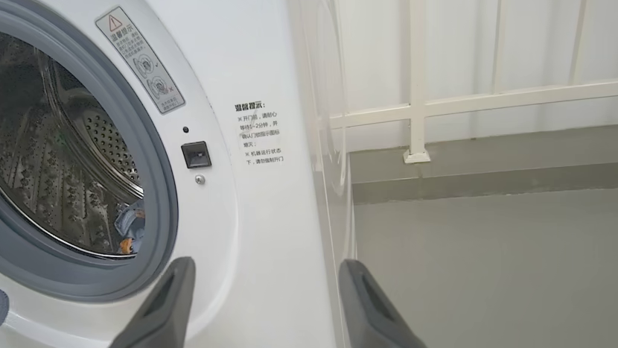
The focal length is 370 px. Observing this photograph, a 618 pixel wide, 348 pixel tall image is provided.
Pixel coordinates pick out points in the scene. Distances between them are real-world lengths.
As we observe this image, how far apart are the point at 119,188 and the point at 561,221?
3.088ft

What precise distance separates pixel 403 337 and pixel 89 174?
2.294 ft

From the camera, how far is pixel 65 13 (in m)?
0.25

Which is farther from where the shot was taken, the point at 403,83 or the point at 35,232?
the point at 403,83

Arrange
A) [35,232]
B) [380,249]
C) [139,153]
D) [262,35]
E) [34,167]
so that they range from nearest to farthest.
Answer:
[262,35], [139,153], [35,232], [34,167], [380,249]

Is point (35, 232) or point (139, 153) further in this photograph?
point (35, 232)

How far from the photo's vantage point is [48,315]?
39.5cm

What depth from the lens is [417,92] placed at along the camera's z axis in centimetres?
97.8

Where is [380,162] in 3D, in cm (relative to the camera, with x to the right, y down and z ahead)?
(19.6, -3.1, 105.1)

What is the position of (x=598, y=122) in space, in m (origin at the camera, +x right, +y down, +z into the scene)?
(0.763, -0.133, 1.061)

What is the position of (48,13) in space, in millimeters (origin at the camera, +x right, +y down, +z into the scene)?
(-191, -120, 251)

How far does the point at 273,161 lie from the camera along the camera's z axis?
26.4cm

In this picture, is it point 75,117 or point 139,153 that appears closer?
point 139,153

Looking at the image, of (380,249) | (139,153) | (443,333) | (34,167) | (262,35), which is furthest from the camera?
(380,249)

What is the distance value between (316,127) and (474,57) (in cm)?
84.1

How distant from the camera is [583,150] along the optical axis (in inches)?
39.04

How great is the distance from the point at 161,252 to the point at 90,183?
1.287ft

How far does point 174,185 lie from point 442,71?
0.86 meters

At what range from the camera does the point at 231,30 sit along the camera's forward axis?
23.3cm

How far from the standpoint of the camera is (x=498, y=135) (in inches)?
43.44

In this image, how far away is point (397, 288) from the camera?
2.395 ft

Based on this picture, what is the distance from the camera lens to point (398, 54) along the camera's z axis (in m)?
0.97

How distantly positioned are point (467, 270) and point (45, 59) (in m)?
0.86
